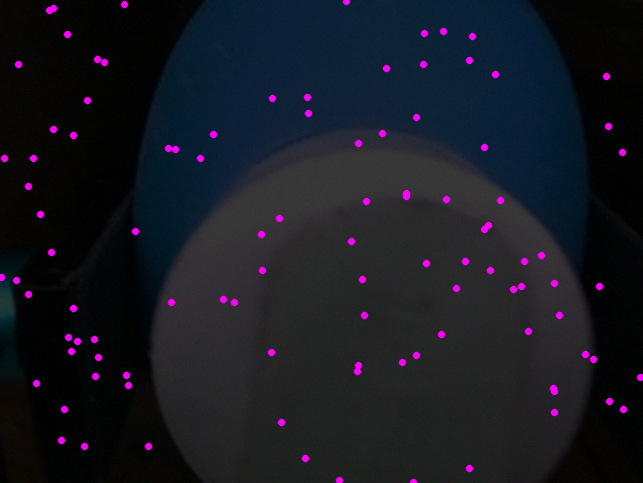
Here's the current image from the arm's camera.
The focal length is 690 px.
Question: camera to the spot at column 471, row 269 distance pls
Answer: Approximately 6.3 cm

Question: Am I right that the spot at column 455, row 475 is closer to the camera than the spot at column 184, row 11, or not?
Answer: Yes

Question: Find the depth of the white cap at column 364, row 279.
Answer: Approximately 6.3 cm

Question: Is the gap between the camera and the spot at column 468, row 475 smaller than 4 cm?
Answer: No

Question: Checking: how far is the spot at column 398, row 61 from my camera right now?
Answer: Approximately 7.4 cm

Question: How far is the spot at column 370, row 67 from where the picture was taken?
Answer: Approximately 7.3 cm

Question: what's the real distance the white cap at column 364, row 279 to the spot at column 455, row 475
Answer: Approximately 2.2 cm

